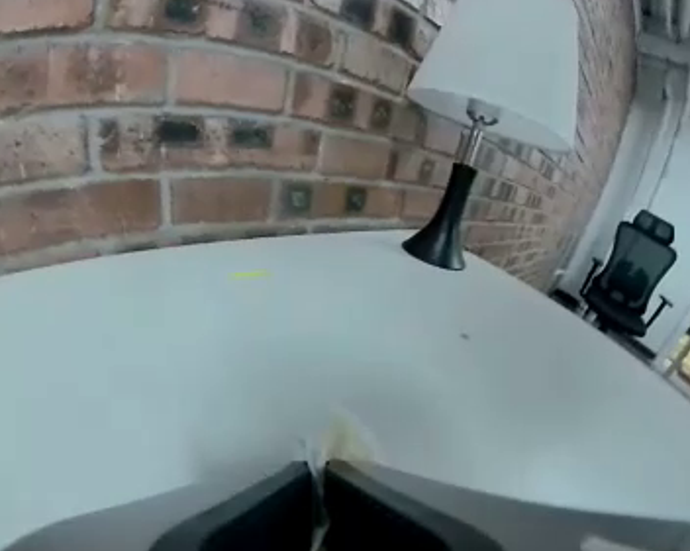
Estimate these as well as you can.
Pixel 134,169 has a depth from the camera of 226mm.
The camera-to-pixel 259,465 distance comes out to 114mm.
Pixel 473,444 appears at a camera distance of 153mm.
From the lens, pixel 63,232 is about 201mm away.
